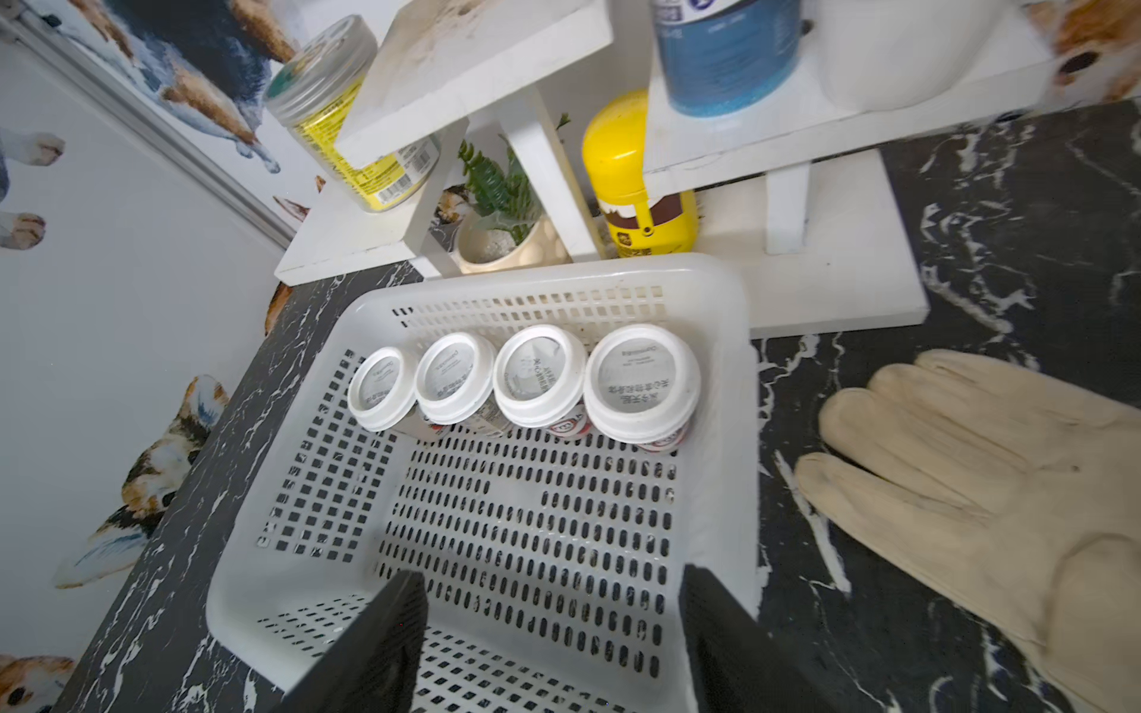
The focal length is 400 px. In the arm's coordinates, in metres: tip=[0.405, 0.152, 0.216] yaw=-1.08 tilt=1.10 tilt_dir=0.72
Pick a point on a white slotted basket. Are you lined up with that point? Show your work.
White slotted basket: pixel (548, 533)
Going straight down, the gripper lands at: (684, 625)
Offset right in the image ≈ -0.091 m
Offset up in the image ≈ 0.055 m
Image right, in the arm's axes = (cos(yaw), sin(yaw)) = (cos(-1.08), sin(-1.08)) = (0.471, -0.882)
Image up, in the arm's axes = (-sin(yaw), cos(yaw)) = (0.882, 0.471)
Move = offset right · image right + offset up · image up = -0.091 · (0.471, -0.882) + 0.055 · (0.882, 0.471) = (0.006, 0.106) m
Goal = tip + move = (0.405, 0.152) + (0.006, 0.106) = (0.411, 0.258) m
Distance to move = √(0.006² + 0.106²) = 0.106 m
Lined up (within 0.02 m)? 0.106 ≥ 0.02, so no
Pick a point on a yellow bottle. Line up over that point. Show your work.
Yellow bottle: pixel (651, 224)
Going straight down, the gripper lands at: (684, 625)
Offset right in the image ≈ 0.028 m (measured in the arm's xy plane; from this camera angle, the point appears left of the landing spot)
Offset up in the image ≈ 0.245 m
Image right, in the arm's axes = (cos(yaw), sin(yaw)) = (cos(-1.08), sin(-1.08)) = (0.471, -0.882)
Image up, in the arm's axes = (-sin(yaw), cos(yaw)) = (0.882, 0.471)
Move = offset right · image right + offset up · image up = 0.028 · (0.471, -0.882) + 0.245 · (0.882, 0.471) = (0.229, 0.091) m
Goal = tip + move = (0.405, 0.152) + (0.229, 0.091) = (0.634, 0.243) m
Distance to move = √(0.229² + 0.091²) = 0.246 m
Lined up to begin with (within 0.02 m)? 0.246 ≥ 0.02, so no
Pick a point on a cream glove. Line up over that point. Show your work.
Cream glove: pixel (1000, 506)
Going straight down, the gripper lands at: (684, 625)
Offset right in the image ≈ 0.170 m
Offset up in the image ≈ 0.048 m
Image right, in the arm's axes = (cos(yaw), sin(yaw)) = (cos(-1.08), sin(-1.08)) = (0.471, -0.882)
Image up, in the arm's axes = (-sin(yaw), cos(yaw)) = (0.882, 0.471)
Move = offset right · image right + offset up · image up = 0.170 · (0.471, -0.882) + 0.048 · (0.882, 0.471) = (0.122, -0.127) m
Goal = tip + move = (0.405, 0.152) + (0.122, -0.127) = (0.527, 0.025) m
Distance to move = √(0.122² + (-0.127)²) = 0.176 m
Lined up to begin with (within 0.02 m)? 0.176 ≥ 0.02, so no
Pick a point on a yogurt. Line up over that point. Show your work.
Yogurt: pixel (541, 362)
Going straight down, the gripper lands at: (684, 625)
Offset right in the image ≈ -0.064 m
Offset up in the image ≈ 0.146 m
Image right, in the arm's axes = (cos(yaw), sin(yaw)) = (cos(-1.08), sin(-1.08)) = (0.471, -0.882)
Image up, in the arm's axes = (-sin(yaw), cos(yaw)) = (0.882, 0.471)
Move = offset right · image right + offset up · image up = -0.064 · (0.471, -0.882) + 0.146 · (0.882, 0.471) = (0.099, 0.125) m
Goal = tip + move = (0.405, 0.152) + (0.099, 0.125) = (0.504, 0.277) m
Distance to move = √(0.099² + 0.125²) = 0.159 m
Lined up to begin with (within 0.02 m)? 0.159 ≥ 0.02, so no
